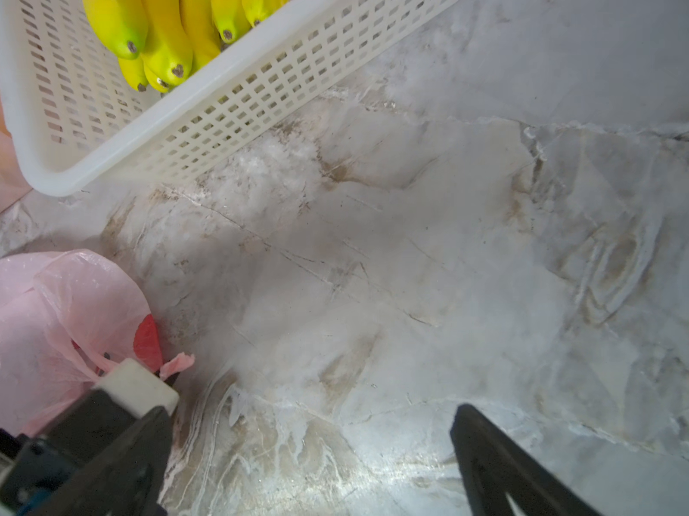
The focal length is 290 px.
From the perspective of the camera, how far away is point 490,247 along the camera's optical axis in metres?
0.204

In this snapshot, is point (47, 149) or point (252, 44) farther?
point (47, 149)

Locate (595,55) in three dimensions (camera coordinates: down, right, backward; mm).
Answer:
(-123, 161, -207)

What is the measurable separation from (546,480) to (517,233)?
0.528 feet

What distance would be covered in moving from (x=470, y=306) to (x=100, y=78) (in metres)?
0.338

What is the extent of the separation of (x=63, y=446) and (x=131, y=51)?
186 millimetres

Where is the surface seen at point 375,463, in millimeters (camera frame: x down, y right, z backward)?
(131, 20, -202)

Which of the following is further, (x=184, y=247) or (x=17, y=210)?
(x=17, y=210)

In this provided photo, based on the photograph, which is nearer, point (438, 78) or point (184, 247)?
point (438, 78)

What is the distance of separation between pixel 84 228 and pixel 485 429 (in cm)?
37.0

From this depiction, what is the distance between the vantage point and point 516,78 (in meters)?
0.214

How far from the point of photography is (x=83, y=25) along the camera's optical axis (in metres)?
0.229

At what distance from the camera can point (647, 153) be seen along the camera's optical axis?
195 millimetres

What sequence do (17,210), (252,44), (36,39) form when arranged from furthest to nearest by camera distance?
1. (17,210)
2. (36,39)
3. (252,44)

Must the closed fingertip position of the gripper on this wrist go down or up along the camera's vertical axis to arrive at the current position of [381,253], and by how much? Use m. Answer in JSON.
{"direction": "up", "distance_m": 0.053}

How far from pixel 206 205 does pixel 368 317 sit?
168 millimetres

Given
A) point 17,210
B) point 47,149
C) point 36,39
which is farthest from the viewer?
point 17,210

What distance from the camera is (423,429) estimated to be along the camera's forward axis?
19.9 centimetres

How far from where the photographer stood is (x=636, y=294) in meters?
0.188

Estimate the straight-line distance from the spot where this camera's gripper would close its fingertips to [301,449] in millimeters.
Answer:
144

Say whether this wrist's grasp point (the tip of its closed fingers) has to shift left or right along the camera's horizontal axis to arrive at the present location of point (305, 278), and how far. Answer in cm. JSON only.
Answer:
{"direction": "left", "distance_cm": 2.1}

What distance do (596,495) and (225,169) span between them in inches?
12.82

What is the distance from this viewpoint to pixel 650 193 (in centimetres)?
19.3

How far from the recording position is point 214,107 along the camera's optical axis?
0.166 metres

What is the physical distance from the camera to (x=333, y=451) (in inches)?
8.18

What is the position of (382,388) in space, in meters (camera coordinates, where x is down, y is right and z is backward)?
(0.085, 0.025, -0.207)

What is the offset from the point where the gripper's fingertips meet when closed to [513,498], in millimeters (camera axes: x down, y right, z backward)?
(4, 50, 21)
